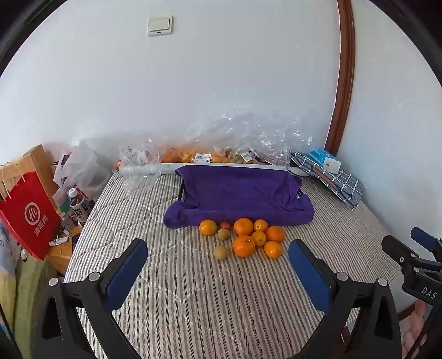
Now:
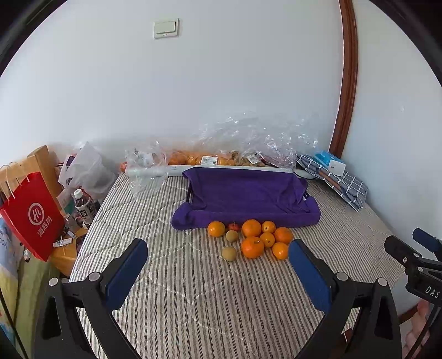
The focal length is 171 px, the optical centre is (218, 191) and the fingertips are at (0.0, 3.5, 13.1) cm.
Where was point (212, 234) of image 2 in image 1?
[203, 232]
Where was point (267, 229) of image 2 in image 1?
[259, 228]
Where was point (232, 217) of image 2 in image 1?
[225, 215]
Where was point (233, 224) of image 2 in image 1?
[225, 223]
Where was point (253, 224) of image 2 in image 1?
[245, 222]
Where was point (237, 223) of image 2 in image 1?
[229, 221]
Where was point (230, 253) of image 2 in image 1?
[221, 252]
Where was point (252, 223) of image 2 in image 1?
[243, 221]
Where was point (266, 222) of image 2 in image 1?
[259, 220]
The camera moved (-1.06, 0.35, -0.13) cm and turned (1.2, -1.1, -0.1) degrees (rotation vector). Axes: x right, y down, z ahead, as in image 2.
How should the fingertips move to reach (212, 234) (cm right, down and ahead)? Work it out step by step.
Match in image 1: (203, 232)
Lens distortion: small
Without the rotation = (203, 232) rotated by (-1.2, 1.1, 0.1) degrees = (206, 236)
Disparity in x = 206 - 212 = -6 px, too small to triangulate
Depth: about 33.4 cm
Right of the camera: about -1.2 cm
Down from the camera: about 8.6 cm
From the fingertips = (right, down, depth) - fingertips = (-1.2, 8.6, 33.4) - (0.0, 3.5, 13.1) = (-1.2, 5.1, 20.3) cm
Would the fingertips close on that exact spot? no
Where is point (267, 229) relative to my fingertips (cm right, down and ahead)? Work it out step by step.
Match in image 1: (259, 228)
Lens distortion: small
Without the rotation = (259, 228) rotated by (-1.2, 1.1, 0.1) degrees = (263, 232)
Disparity in x = 263 - 267 = -4 px, too small to triangulate
Depth: about 33.5 cm
Right of the camera: about 10.2 cm
Down from the camera: about 8.0 cm
From the fingertips = (right, down, depth) - fingertips = (10.2, 8.0, 33.5) - (0.0, 3.5, 13.1) = (10.2, 4.5, 20.4) cm
Would the fingertips close on that exact spot? no
